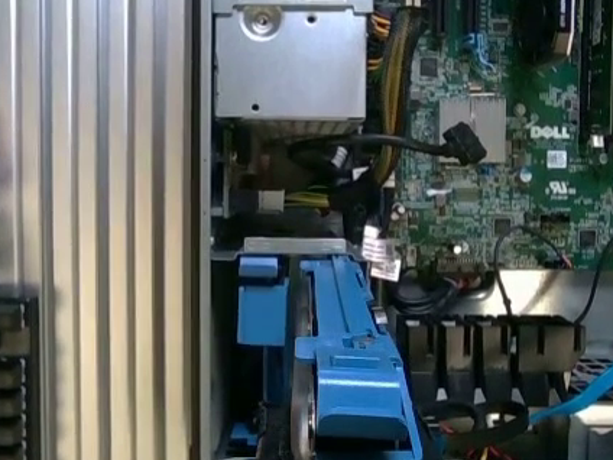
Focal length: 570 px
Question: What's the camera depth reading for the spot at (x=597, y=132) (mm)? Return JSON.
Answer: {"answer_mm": 368}

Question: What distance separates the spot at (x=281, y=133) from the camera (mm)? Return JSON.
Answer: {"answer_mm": 287}

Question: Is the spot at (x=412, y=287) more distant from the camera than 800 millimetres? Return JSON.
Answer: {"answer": false}

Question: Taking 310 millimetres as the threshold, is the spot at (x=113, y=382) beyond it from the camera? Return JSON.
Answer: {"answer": true}

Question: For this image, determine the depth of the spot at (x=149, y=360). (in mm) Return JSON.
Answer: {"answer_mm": 415}

